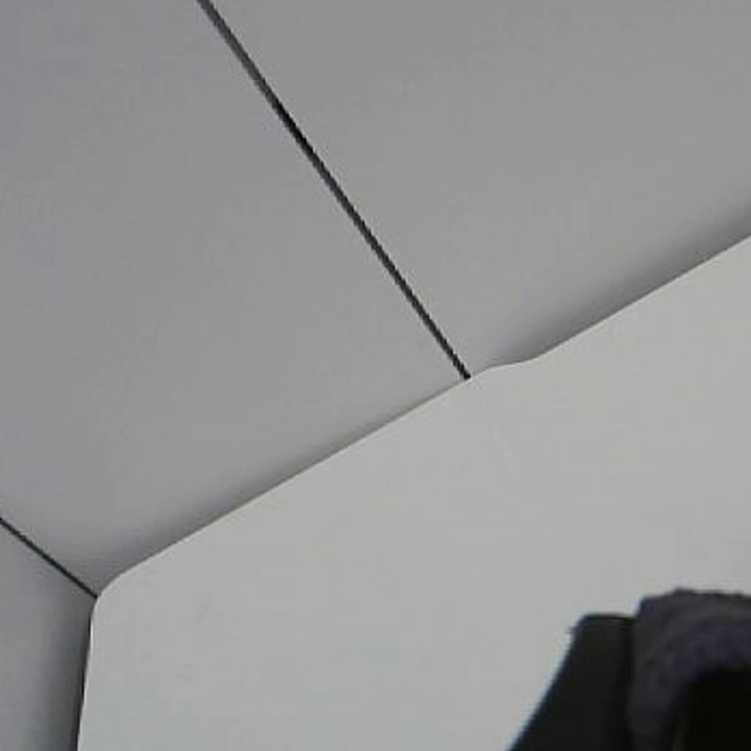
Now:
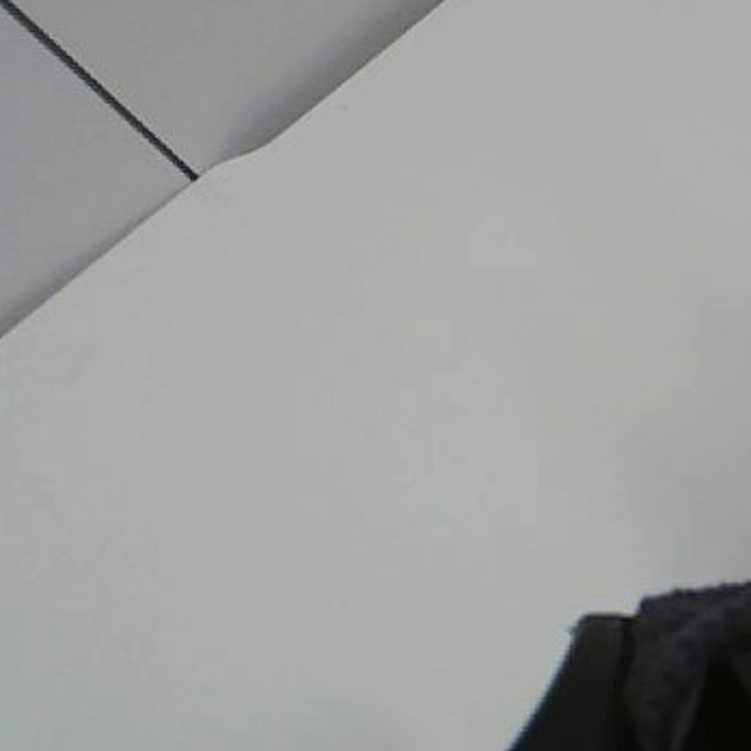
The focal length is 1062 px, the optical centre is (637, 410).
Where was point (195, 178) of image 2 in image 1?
[467, 377]
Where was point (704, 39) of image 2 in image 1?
out of view
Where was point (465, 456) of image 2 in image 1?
hidden
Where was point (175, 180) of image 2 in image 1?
[450, 376]
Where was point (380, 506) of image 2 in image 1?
hidden
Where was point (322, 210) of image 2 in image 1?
[573, 423]
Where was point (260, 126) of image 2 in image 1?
[532, 339]
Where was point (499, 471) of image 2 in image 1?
hidden
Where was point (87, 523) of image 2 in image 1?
[304, 680]
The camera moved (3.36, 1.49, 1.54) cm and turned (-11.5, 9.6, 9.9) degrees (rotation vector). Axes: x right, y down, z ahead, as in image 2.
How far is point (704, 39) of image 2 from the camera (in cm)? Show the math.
Match in image 1: out of view, so can't triangulate
Depth ≈ 74.4 cm
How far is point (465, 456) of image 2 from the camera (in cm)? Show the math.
Match in image 1: hidden, so can't triangulate
Depth ≈ 65.3 cm
